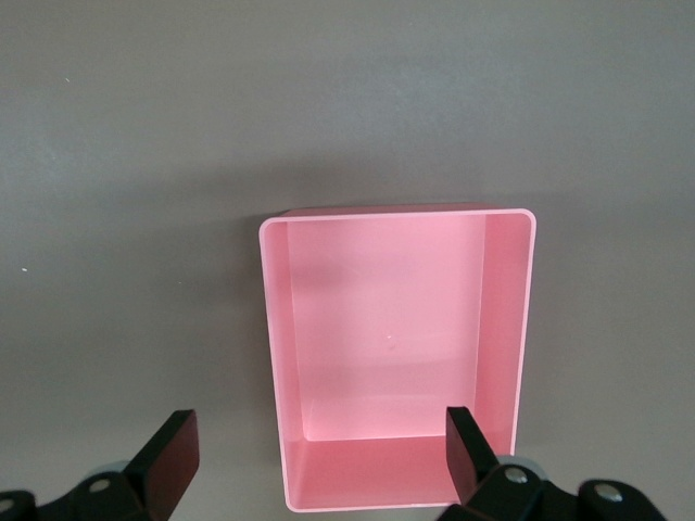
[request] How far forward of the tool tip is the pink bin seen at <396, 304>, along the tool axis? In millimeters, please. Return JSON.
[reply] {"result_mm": 322}
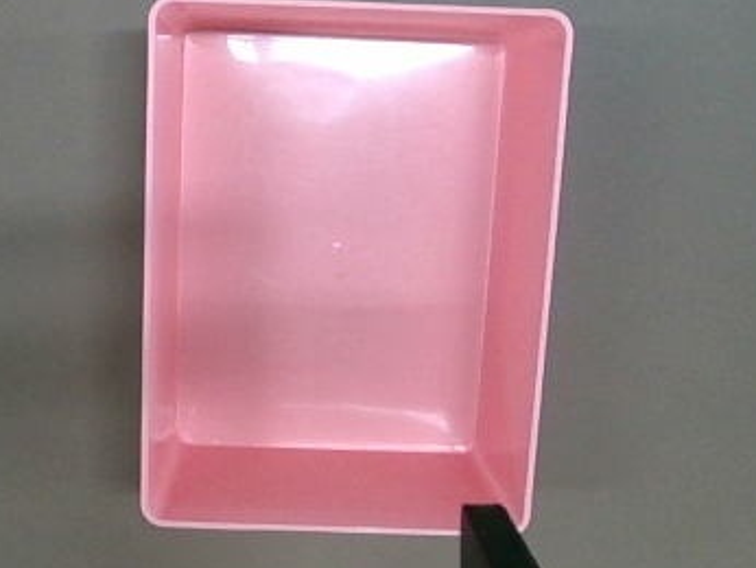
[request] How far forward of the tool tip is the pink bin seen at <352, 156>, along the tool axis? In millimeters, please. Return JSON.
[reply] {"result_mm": 428}
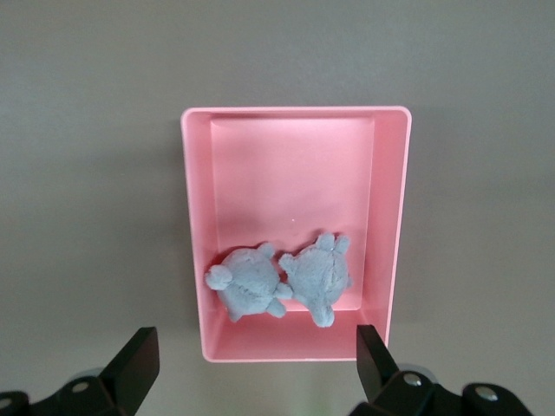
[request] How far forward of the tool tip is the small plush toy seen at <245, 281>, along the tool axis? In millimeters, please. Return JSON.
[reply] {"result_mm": 269}
